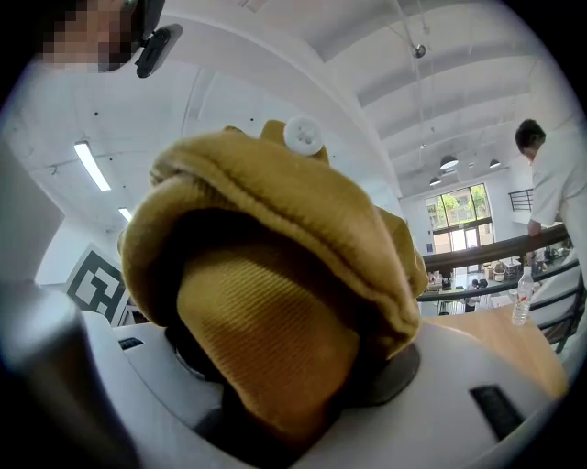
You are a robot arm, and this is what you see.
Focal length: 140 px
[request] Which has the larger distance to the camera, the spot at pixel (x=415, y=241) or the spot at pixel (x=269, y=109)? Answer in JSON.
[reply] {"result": "spot at pixel (x=415, y=241)"}
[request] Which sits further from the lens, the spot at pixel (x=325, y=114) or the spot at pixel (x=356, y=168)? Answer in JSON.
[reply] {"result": "spot at pixel (x=356, y=168)"}
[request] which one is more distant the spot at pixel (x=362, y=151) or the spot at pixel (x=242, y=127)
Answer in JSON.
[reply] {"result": "spot at pixel (x=242, y=127)"}
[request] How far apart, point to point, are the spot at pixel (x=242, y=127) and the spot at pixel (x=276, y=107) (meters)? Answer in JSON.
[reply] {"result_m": 0.72}
